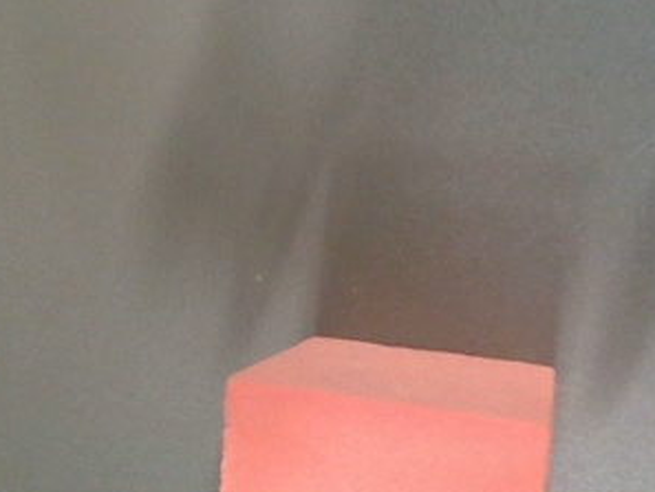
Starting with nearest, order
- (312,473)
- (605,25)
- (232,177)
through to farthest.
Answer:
(312,473)
(605,25)
(232,177)

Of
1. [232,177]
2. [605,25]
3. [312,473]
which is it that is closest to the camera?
[312,473]

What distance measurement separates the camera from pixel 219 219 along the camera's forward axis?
0.734 feet

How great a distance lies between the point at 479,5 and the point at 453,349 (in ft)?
0.27

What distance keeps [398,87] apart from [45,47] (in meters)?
0.10

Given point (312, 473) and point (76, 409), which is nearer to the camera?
point (312, 473)

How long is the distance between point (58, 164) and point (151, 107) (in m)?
0.03

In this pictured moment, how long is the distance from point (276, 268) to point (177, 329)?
0.03 meters

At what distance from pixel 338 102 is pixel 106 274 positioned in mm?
77

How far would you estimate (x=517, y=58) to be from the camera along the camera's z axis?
20.3 cm

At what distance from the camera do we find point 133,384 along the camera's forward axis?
0.763 feet

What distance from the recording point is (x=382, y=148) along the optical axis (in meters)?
0.21

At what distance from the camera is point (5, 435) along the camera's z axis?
243 mm

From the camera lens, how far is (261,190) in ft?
0.72

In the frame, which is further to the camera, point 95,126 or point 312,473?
point 95,126

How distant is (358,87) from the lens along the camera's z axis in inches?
8.38

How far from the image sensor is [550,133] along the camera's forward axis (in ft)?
0.66

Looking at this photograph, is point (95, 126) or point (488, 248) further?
point (95, 126)

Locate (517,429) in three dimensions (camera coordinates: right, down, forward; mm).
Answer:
(34, 32, 148)

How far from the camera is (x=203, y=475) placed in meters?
0.23

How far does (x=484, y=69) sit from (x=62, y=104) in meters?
0.11

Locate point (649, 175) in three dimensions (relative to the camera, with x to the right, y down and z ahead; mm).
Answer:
(76, -17, 196)

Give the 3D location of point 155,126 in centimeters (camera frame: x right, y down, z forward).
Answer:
(-4.4, -3.0, 22.7)
